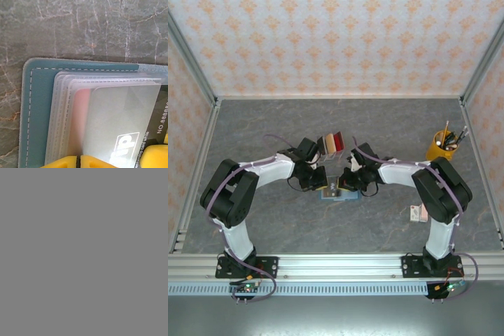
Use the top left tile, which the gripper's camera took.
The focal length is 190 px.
In the photo, the sleeve at (166,109) is found to the right of the gripper.
Measured in the wrist cam image, the card holder at (36,114)'s vertical distance from the end effector's aim line is 1 inch up.
Ignoring sideways offset, the sleeve at (166,109) is ahead of the fingertips along the gripper's pointing direction by 1 inch.
